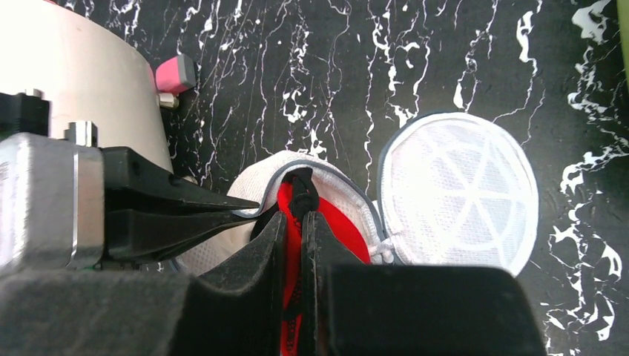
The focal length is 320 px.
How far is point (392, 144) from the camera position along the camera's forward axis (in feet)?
1.12

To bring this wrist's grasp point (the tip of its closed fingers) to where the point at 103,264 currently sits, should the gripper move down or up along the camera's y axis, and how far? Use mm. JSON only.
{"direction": "down", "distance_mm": 21}

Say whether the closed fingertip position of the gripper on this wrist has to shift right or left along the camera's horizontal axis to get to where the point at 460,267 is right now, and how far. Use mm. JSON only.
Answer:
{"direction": "right", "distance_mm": 24}

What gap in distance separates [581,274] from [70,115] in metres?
0.45

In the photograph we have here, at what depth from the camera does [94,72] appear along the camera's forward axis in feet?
0.94

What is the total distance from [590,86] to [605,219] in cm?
12.1

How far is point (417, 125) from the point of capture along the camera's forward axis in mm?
334

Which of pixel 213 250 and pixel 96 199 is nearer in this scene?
pixel 96 199

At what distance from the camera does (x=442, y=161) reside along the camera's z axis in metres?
0.32

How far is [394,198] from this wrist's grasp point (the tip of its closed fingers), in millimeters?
199

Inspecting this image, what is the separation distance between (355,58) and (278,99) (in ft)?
0.34

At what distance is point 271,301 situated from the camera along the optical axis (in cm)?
7.7

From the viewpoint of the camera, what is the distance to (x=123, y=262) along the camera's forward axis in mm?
159

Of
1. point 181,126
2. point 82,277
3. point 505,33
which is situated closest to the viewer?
point 82,277

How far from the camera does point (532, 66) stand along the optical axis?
0.31m

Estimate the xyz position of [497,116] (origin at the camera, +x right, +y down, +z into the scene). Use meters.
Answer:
(0.178, -0.064, 0.312)

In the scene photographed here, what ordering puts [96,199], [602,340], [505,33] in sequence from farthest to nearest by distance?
[505,33] → [602,340] → [96,199]

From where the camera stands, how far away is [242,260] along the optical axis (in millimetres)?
86

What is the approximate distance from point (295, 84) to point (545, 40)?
0.854 feet

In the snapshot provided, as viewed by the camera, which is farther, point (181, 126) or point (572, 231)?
point (181, 126)

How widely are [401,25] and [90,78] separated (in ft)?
1.03

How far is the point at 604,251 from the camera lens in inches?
10.66

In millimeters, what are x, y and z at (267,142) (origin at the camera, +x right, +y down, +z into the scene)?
(-58, -48, 392)

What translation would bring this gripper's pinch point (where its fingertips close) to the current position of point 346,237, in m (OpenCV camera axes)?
(0.024, 0.011, 0.014)

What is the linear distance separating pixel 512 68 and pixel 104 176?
352 mm

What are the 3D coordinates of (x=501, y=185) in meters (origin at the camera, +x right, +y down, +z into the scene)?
(0.177, 0.004, 0.302)

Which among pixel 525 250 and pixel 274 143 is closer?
pixel 525 250
